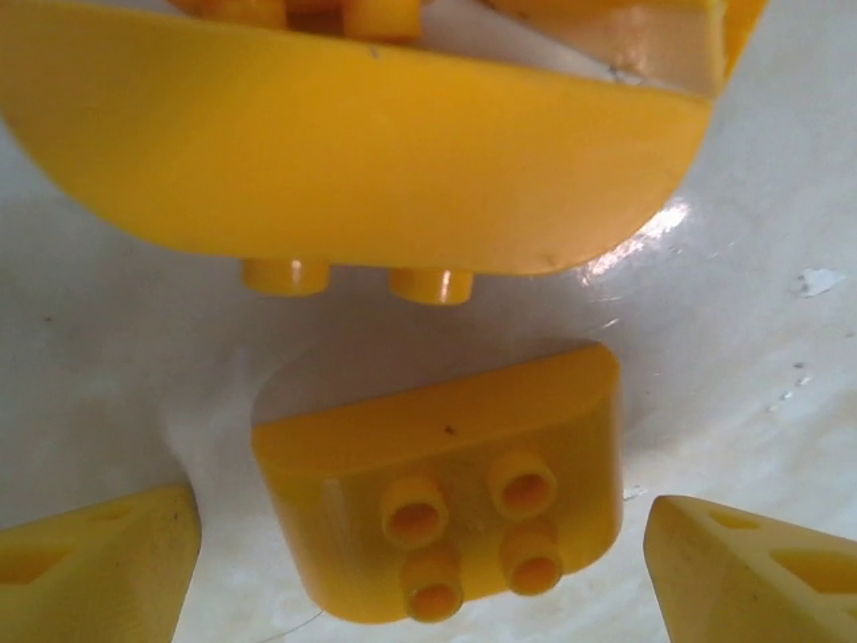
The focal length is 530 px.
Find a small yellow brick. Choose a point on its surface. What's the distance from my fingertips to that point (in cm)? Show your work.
Where the fingertips would meet: pixel (424, 518), depth ≈ 9.4 cm
Small yellow brick: pixel (449, 503), depth ≈ 7.8 cm
Forward = object depth - fingertip depth = 7.8 - 9.4 = -1.6 cm
Right of the fingertips ≈ 0.4 cm
Down from the fingertips ≈ -0.8 cm
Straight-line distance = sqrt(forward^2 + right^2 + down^2) = sqrt((-1.6)^2 + 0.4^2 + (-0.8)^2) = 1.8 cm
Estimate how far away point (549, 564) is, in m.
0.082
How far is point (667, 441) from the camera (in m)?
0.106
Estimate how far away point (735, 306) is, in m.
0.096
